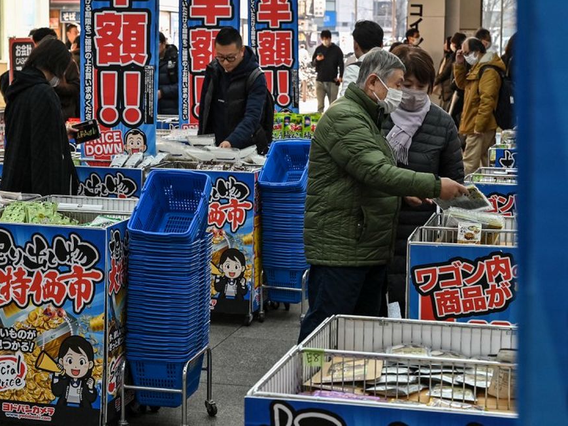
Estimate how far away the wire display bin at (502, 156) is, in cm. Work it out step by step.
Edge pixels: (488, 156), (516, 156)
Real size ~ 25.0 cm
Size in the image = 516 - 488 = 28 px
Focal length ~ 1030 px
Depth = focal length * real size / size in the image = 1030 * 25.0 / 28 = 919.6 cm
